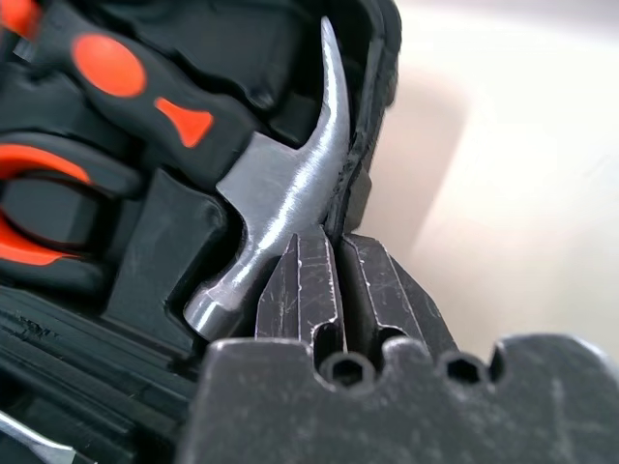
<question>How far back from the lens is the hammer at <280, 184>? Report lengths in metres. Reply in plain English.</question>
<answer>Approximately 0.099m.</answer>
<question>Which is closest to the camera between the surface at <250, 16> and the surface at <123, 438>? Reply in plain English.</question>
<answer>It looks like the surface at <123, 438> is nearer.</answer>
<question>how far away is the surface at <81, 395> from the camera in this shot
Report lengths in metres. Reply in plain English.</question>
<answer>The depth is 0.094m.</answer>
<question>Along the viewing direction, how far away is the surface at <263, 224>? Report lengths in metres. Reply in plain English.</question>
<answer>0.099m, roughly.</answer>
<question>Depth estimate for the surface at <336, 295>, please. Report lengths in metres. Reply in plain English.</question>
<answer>Depth: 0.064m.</answer>
